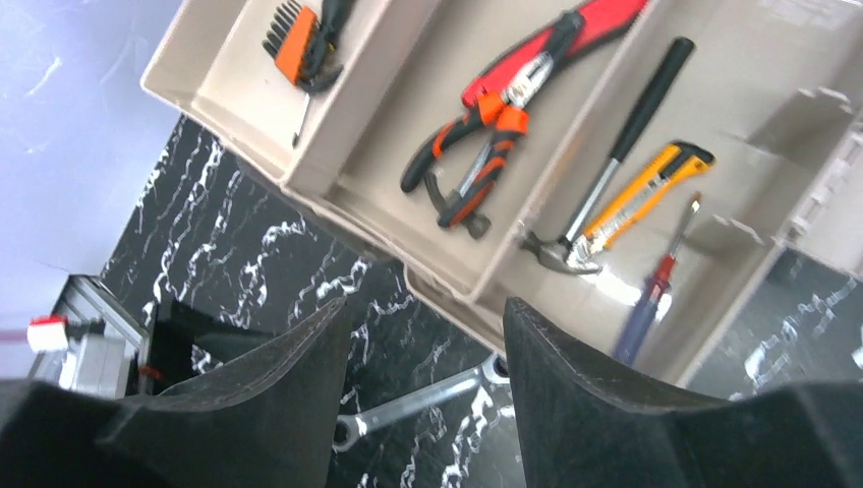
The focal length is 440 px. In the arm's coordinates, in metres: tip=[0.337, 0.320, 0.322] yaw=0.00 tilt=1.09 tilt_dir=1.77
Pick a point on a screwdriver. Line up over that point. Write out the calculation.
Screwdriver: pixel (657, 285)
Going straight down, the gripper lands at: (534, 317)
Offset right in the image: about 0.111 m
Offset up in the image: about 0.026 m
Image right, in the arm's axes = (cos(yaw), sin(yaw)) = (cos(0.00), sin(0.00)) = (1.000, 0.000)
Image up, in the arm's axes = (-sin(yaw), cos(yaw)) = (0.000, 1.000)
Move = offset right * image right + offset up * image up = 0.111 * (1.000, 0.000) + 0.026 * (0.000, 1.000) = (0.111, 0.026) m
Target = tip + move = (0.337, 0.320) + (0.111, 0.026) = (0.448, 0.346) m
Distance to move = sqrt(0.111^2 + 0.026^2) = 0.114 m
Already lined up (within 0.02 m)? 0.114 >= 0.02, so no
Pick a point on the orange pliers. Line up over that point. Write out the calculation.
Orange pliers: pixel (499, 109)
Going straight down, the gripper lands at: (534, 317)
Offset right in the image: about 0.006 m (measured parallel to the ground, though from here the point appears left of the landing spot)
Offset up in the image: about 0.137 m
Image right, in the arm's axes = (cos(yaw), sin(yaw)) = (cos(0.00), sin(0.00)) = (1.000, 0.000)
Image up, in the arm's axes = (-sin(yaw), cos(yaw)) = (0.000, 1.000)
Move = offset right * image right + offset up * image up = 0.006 * (1.000, 0.000) + 0.137 * (0.000, 1.000) = (0.006, 0.137) m
Target = tip + move = (0.337, 0.320) + (0.006, 0.137) = (0.343, 0.457) m
Distance to move = sqrt(0.006^2 + 0.137^2) = 0.137 m
Already lined up (within 0.02 m)? 0.137 >= 0.02, so no
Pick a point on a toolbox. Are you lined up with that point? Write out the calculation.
Toolbox: pixel (765, 97)
Going straight down, the gripper lands at: (534, 317)
Offset right in the image: about 0.212 m
Offset up in the image: about 0.188 m
Image right, in the arm's axes = (cos(yaw), sin(yaw)) = (cos(0.00), sin(0.00)) = (1.000, 0.000)
Image up, in the arm's axes = (-sin(yaw), cos(yaw)) = (0.000, 1.000)
Move = offset right * image right + offset up * image up = 0.212 * (1.000, 0.000) + 0.188 * (0.000, 1.000) = (0.212, 0.188) m
Target = tip + move = (0.337, 0.320) + (0.212, 0.188) = (0.549, 0.508) m
Distance to move = sqrt(0.212^2 + 0.188^2) = 0.283 m
Lined up (within 0.02 m)? 0.283 >= 0.02, so no
